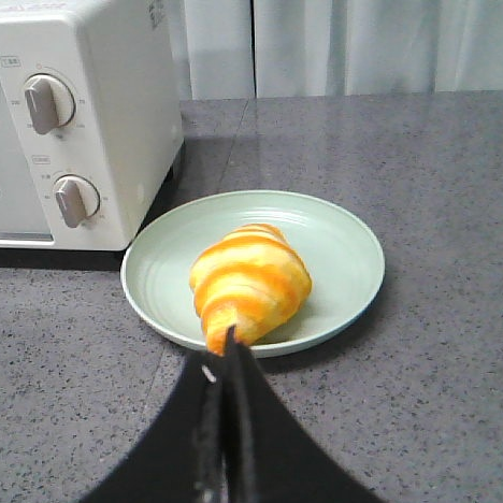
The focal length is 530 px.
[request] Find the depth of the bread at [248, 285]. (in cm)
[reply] It's 32.7 cm away.
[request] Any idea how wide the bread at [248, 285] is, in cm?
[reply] roughly 7.9 cm
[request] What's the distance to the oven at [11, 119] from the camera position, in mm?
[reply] Estimated at 371 mm.
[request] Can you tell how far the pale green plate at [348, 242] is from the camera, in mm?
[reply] Estimated at 425 mm.
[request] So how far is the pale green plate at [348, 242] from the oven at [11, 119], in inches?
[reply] Best guess: 10.6 in.
